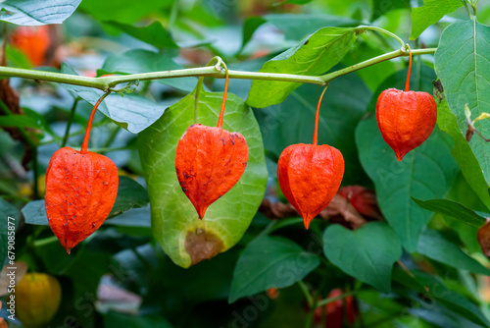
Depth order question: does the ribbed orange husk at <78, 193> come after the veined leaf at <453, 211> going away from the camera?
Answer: no
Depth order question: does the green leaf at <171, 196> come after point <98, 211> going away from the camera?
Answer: yes
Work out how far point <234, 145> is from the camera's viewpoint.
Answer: It's roughly 36.7 centimeters from the lens.
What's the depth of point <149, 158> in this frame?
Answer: Depth: 44.1 centimeters.
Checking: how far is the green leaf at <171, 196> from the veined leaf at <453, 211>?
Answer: About 16.7 centimeters.
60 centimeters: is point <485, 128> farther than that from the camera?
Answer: no
